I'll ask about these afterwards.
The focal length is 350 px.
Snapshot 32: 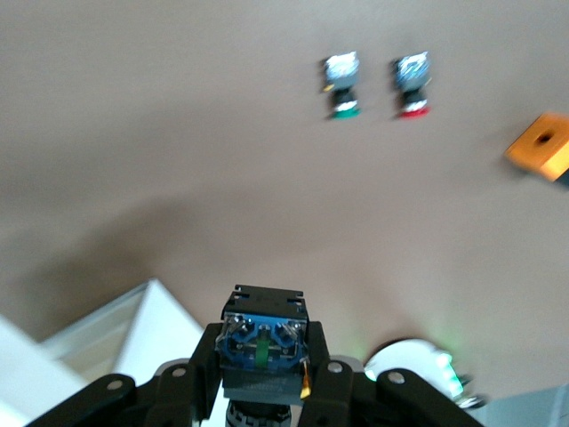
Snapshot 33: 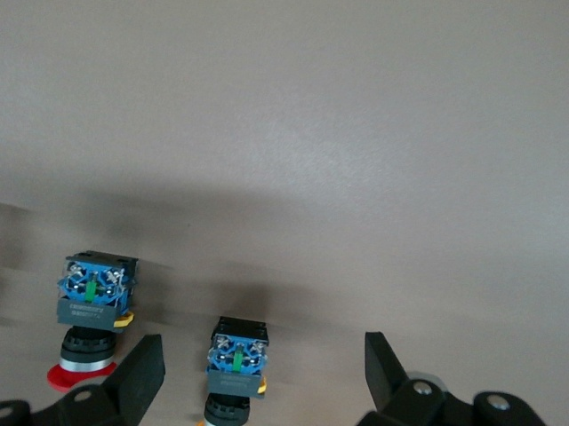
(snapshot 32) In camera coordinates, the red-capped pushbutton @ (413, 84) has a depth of 44.3 cm.
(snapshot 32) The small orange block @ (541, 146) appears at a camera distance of 47.3 cm.
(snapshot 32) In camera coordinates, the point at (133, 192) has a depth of 49.7 cm.
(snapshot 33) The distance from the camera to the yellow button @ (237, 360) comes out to 21.0 cm.
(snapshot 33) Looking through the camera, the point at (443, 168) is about 23.6 cm away.
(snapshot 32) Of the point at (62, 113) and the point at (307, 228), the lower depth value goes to the point at (62, 113).
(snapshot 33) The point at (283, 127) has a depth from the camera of 22.3 cm.
